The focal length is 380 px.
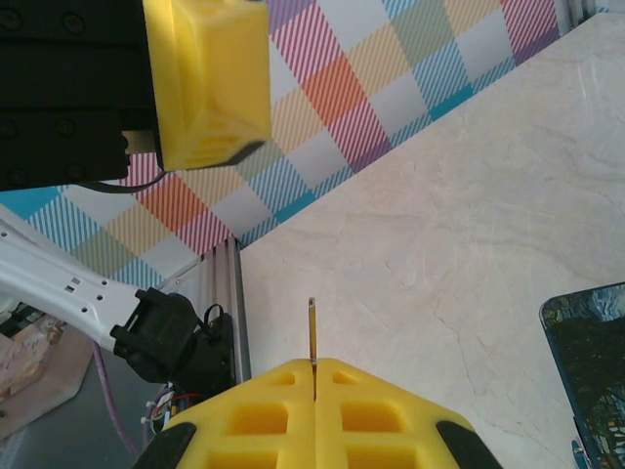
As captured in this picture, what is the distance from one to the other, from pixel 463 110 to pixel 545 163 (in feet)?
0.678

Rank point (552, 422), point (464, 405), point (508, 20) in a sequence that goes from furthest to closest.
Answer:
point (508, 20) > point (464, 405) > point (552, 422)

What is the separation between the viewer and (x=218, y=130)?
0.283 feet

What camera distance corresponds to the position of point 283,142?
67.7cm

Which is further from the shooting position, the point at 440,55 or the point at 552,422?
the point at 440,55

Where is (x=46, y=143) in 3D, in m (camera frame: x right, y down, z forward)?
(-0.084, -0.030, 0.123)

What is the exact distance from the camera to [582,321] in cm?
24.1

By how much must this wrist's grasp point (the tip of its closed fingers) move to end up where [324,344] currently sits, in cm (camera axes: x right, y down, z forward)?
(1.8, 9.0, 34.9)

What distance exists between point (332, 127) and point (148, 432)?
0.546m

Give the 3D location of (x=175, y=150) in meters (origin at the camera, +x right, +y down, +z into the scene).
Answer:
(-0.037, -0.024, 0.107)

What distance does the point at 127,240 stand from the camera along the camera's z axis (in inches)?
28.11

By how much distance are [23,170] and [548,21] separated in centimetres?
82.5

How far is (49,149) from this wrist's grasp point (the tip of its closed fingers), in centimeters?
11.1

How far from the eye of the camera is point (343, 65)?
0.630 meters

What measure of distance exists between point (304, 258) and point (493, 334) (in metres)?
0.297

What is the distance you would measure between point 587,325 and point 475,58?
1.905 ft

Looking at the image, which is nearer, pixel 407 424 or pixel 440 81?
pixel 407 424

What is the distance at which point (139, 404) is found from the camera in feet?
1.806

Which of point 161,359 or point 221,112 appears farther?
point 161,359

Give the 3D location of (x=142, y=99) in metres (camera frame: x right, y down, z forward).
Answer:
(-0.058, -0.048, 0.134)

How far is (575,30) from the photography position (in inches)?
23.60

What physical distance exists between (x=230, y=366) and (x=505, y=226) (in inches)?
14.53

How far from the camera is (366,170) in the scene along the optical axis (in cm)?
65.1

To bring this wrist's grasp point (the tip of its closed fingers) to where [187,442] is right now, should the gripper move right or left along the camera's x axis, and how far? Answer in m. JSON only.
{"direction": "left", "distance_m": 0.020}

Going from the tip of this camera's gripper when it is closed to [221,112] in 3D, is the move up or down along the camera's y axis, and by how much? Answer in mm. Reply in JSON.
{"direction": "up", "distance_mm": 60}

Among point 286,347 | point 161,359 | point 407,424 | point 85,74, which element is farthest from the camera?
point 286,347

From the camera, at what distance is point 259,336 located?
0.512m
